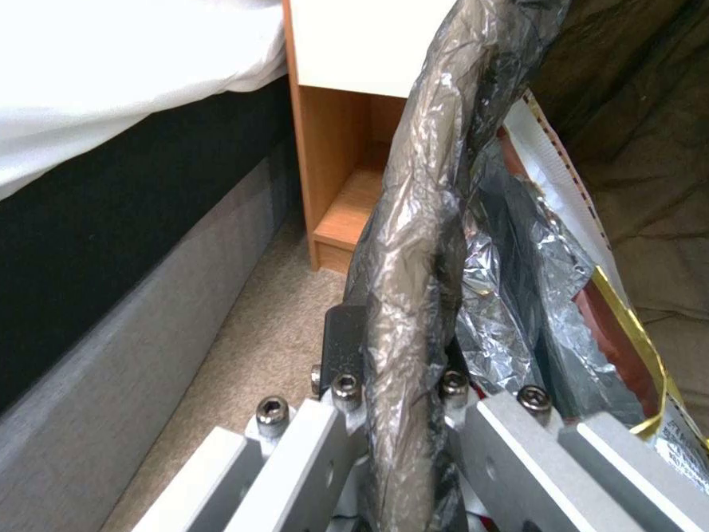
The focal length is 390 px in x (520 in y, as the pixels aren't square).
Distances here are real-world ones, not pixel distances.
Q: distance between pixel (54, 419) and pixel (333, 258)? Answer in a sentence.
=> The segment joining pixel (54, 419) and pixel (333, 258) has a length of 41.0 cm.
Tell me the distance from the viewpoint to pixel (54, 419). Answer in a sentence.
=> In camera coordinates, pixel (54, 419) has a depth of 35.9 cm.
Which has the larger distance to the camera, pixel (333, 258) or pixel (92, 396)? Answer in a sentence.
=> Of pixel (333, 258) and pixel (92, 396), the more distant from the viewpoint is pixel (333, 258).
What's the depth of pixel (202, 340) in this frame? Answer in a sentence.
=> The range from the camera to pixel (202, 340) is 55.3 cm.
